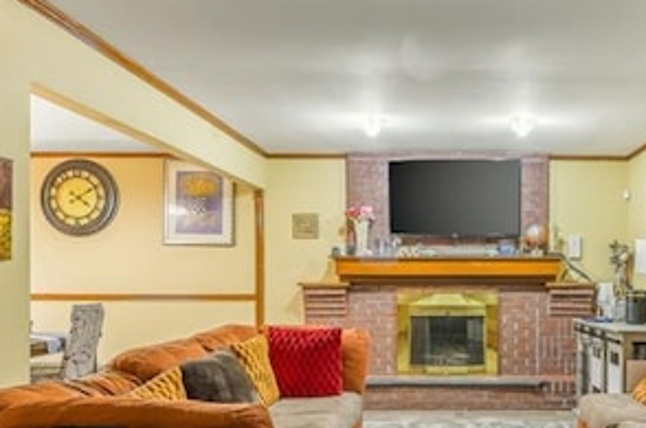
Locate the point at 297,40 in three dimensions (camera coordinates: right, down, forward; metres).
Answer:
(-0.09, -0.85, 3.38)

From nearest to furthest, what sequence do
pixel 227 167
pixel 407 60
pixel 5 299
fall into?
pixel 5 299 → pixel 407 60 → pixel 227 167

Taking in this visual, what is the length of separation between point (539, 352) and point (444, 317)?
3.22 ft

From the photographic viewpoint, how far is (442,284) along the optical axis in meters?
6.09

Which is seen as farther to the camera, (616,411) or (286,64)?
(286,64)

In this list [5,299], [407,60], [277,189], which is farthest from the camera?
[277,189]

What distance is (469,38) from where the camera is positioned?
125 inches

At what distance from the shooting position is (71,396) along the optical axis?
228 cm

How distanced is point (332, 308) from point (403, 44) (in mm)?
3451

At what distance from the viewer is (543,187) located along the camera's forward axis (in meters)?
6.09

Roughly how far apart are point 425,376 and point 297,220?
6.49 feet

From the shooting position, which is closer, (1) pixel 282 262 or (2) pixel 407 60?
(2) pixel 407 60

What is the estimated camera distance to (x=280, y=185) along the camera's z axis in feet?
21.7

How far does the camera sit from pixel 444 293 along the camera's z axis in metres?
6.09

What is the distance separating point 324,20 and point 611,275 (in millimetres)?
4241

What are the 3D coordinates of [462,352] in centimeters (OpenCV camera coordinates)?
(137, 135, 608)

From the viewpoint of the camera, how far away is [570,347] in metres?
5.81

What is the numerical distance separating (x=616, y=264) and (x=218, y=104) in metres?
3.71

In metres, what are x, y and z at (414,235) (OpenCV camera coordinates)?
(0.91, 0.22, 6.21)

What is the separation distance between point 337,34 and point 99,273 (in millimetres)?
4642

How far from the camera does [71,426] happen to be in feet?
6.39

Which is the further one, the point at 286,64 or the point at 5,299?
the point at 286,64

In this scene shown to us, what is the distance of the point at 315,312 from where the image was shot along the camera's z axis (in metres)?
6.31
